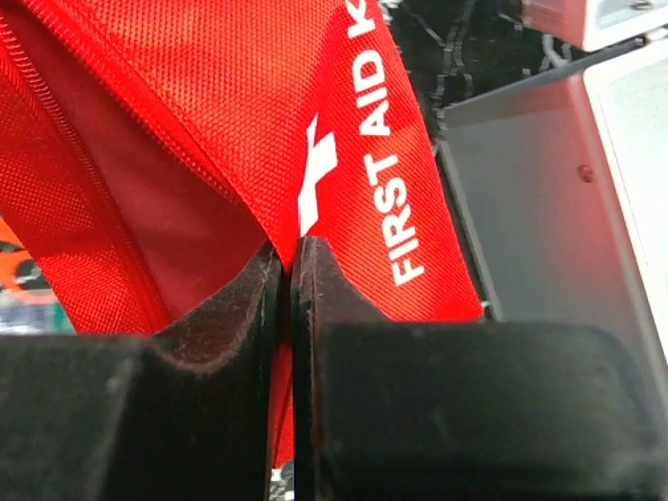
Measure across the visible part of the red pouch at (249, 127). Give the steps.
True span ≈ 11.9 cm
Endpoints: (5, 218), (404, 70)
Span in the image = sqrt((404 - 5)^2 + (218 - 70)^2) = 426 px
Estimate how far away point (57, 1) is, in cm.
11.1
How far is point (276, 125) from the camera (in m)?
0.123
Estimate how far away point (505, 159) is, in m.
0.208
